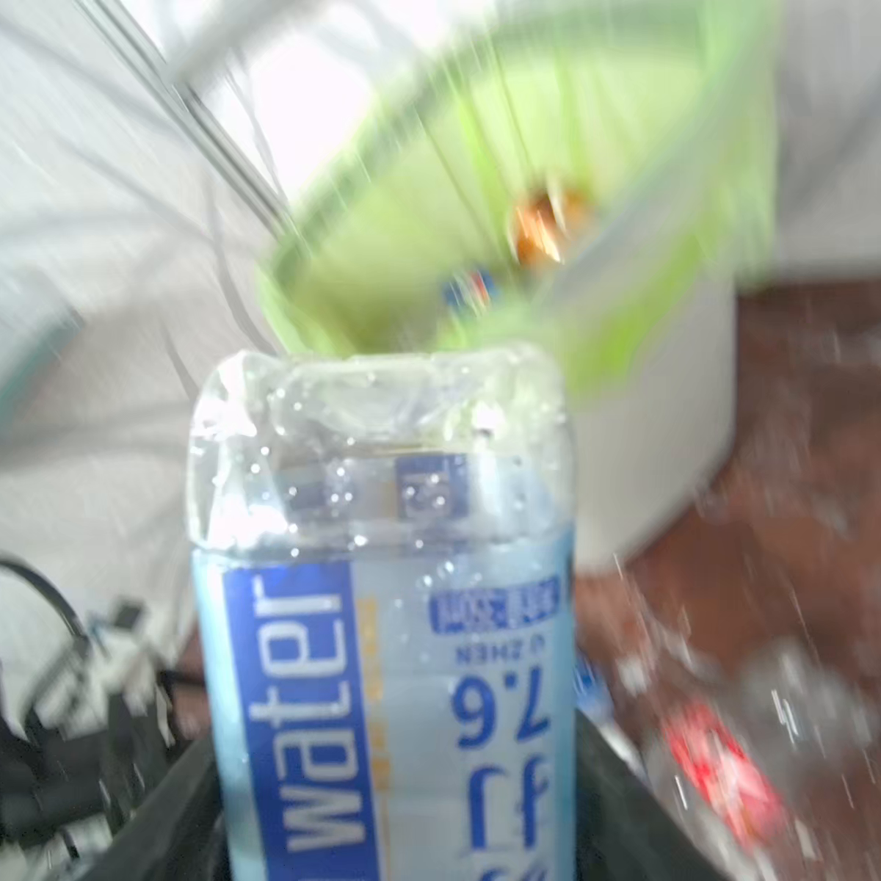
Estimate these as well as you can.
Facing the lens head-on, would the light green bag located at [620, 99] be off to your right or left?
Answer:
left
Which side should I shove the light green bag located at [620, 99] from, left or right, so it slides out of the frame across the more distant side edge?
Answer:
right
